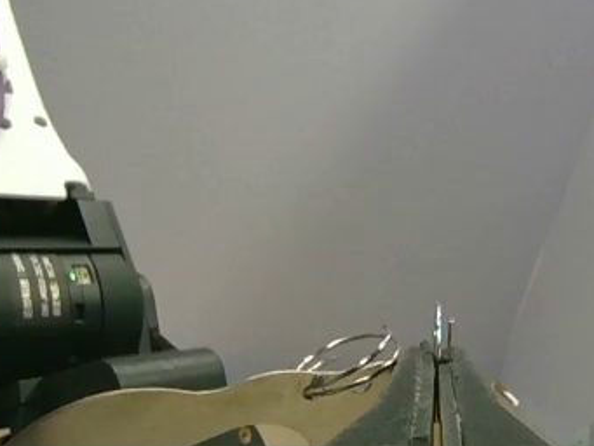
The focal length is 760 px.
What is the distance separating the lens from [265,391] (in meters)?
0.237

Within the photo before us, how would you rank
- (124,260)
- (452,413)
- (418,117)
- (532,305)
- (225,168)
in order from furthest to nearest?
(532,305)
(418,117)
(225,168)
(124,260)
(452,413)

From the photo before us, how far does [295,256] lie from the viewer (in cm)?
92.3

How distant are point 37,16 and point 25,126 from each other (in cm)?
44.5

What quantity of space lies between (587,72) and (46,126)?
0.830 m

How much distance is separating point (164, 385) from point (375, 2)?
2.255ft

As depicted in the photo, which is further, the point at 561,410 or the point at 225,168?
the point at 561,410

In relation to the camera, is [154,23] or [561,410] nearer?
[154,23]

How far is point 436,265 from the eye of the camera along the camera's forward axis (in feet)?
3.303

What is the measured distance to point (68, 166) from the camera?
33.0cm

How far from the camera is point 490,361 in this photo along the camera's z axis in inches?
43.60

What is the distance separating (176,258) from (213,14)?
0.874 ft

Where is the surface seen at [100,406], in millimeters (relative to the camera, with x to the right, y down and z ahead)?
(-53, 51, 226)

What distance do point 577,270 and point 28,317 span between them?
86.7 centimetres

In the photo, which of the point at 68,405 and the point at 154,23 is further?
the point at 154,23

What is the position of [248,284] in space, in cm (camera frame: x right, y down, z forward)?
(-5.2, 7.1, 91.1)

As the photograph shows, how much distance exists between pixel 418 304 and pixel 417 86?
300mm

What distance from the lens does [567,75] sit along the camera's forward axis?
0.973 meters

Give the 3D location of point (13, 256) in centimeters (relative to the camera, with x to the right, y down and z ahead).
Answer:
(-9.6, 1.1, 28.6)

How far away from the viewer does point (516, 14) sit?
90.9 centimetres

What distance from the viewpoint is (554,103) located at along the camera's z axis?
3.217 ft

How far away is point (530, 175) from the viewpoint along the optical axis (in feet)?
3.310

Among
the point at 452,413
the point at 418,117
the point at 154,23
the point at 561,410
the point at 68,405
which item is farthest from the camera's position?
the point at 561,410
